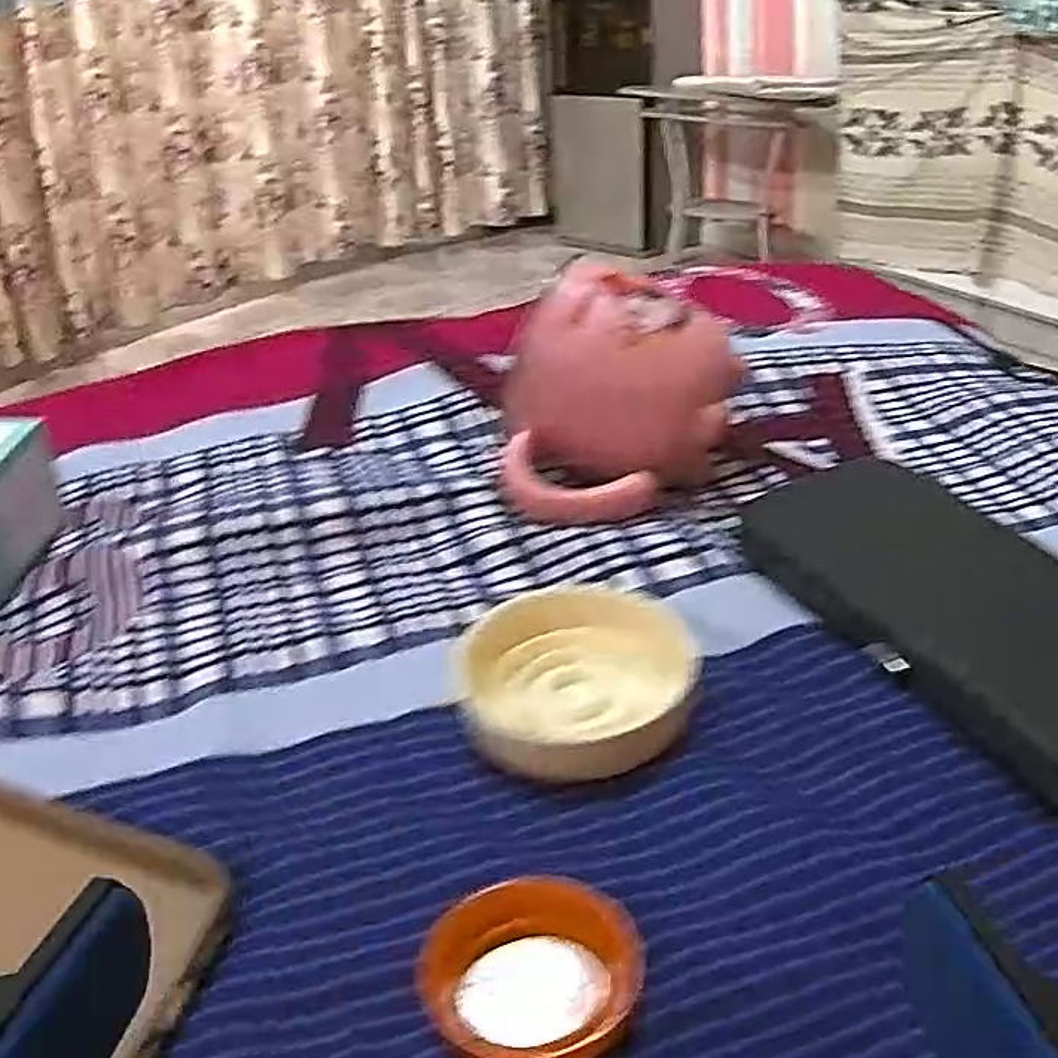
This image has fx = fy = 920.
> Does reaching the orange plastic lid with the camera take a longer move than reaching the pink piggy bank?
no
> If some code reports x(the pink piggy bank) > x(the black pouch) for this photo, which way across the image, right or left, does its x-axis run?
left
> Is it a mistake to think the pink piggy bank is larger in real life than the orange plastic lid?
no
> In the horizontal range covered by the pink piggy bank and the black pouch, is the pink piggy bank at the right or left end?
left
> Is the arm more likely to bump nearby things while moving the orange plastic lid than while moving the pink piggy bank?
no
